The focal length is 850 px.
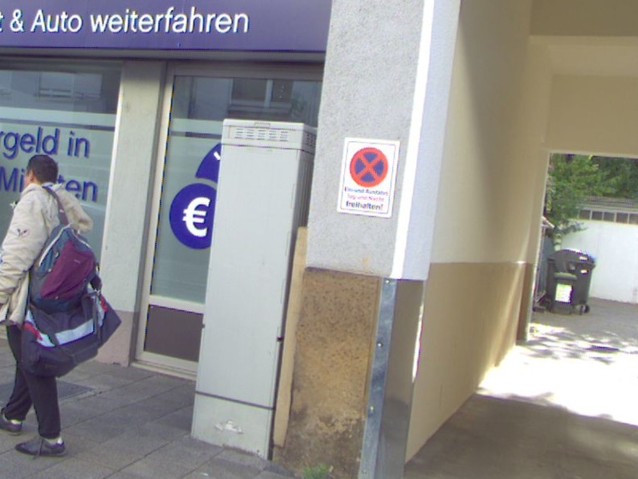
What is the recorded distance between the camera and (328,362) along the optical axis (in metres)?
4.78

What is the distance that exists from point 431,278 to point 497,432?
2.20 metres

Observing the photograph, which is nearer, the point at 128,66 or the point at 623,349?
the point at 128,66

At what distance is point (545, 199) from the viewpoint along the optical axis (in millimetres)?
14841

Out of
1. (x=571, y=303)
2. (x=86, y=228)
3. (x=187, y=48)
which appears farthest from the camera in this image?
(x=571, y=303)

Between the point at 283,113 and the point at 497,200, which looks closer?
the point at 497,200

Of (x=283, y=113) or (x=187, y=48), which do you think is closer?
(x=187, y=48)

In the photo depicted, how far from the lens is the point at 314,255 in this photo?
4.84m

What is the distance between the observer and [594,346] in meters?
15.2

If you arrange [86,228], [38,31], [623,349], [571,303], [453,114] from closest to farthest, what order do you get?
[86,228] < [453,114] < [38,31] < [623,349] < [571,303]

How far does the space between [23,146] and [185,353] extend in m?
2.35

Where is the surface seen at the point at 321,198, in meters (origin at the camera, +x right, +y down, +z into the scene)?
(0.00, -0.22, 4.84)

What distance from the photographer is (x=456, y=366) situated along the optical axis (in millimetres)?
7140

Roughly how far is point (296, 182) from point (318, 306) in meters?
0.70

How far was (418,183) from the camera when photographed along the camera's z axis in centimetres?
475

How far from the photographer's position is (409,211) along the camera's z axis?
4729mm

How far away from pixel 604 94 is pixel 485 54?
8.24 meters

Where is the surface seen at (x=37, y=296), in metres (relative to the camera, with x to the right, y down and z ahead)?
(-1.44, 0.28, 4.17)

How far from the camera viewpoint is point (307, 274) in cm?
485

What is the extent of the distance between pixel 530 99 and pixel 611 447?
16.3 feet

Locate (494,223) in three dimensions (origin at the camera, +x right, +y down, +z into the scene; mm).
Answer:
(1620, -152, 8610)

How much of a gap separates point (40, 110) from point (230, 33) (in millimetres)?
3667

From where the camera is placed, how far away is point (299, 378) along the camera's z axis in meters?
4.79
